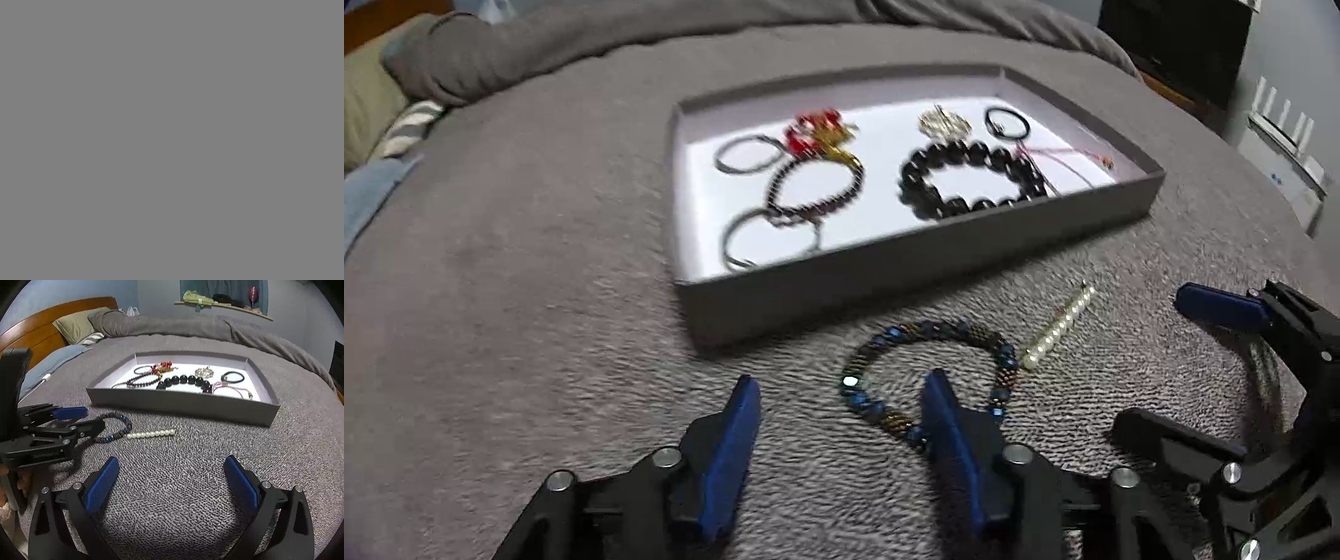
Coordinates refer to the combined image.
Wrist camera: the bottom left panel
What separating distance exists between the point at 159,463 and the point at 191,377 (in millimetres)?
164

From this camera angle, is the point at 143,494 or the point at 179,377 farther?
the point at 179,377

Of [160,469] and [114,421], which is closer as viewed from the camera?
[160,469]

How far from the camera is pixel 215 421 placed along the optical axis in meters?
0.16

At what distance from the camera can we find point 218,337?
54.1 cm

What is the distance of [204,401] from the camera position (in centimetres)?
14.7

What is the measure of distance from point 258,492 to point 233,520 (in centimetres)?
3.6

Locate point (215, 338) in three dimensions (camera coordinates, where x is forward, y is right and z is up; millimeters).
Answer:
(548, 228, 420)

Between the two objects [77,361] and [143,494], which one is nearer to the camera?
[143,494]

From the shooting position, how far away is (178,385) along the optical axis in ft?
0.75

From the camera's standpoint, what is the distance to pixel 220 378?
237 mm

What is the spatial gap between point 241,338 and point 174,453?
66.4cm

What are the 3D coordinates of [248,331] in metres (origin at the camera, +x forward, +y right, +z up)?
(0.470, 0.400, 0.463)

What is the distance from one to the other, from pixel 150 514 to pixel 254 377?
0.903 feet

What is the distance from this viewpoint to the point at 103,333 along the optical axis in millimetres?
793

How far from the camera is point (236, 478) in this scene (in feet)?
0.28

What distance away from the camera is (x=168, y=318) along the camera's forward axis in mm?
695

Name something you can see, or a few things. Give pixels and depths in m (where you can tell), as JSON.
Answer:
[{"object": "grey tray", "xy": [183, 407], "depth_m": 0.161}, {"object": "blue bead bracelet", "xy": [117, 428]}, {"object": "straight pearl strand", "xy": [150, 434]}, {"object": "big black bead bracelet", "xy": [184, 380]}, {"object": "wooden headboard", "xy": [43, 329]}, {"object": "grey blanket", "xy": [215, 452], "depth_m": 0.126}]
